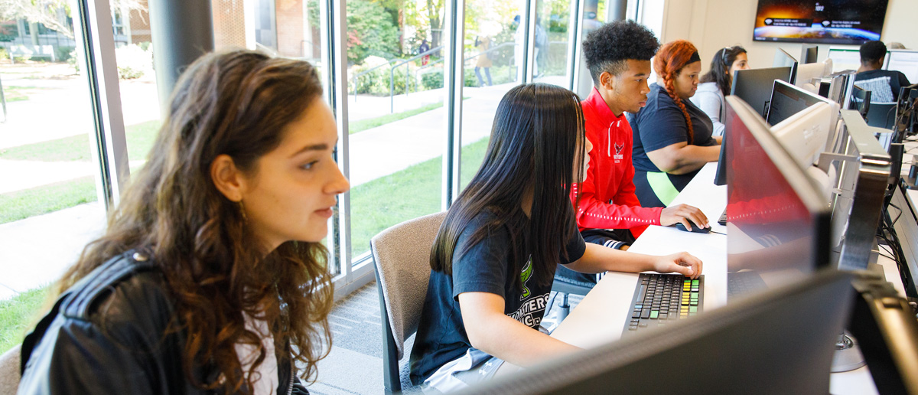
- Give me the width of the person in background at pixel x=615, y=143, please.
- 0.47 metres
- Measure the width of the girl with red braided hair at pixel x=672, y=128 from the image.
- 0.38 metres
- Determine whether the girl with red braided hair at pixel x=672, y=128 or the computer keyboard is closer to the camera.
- the computer keyboard
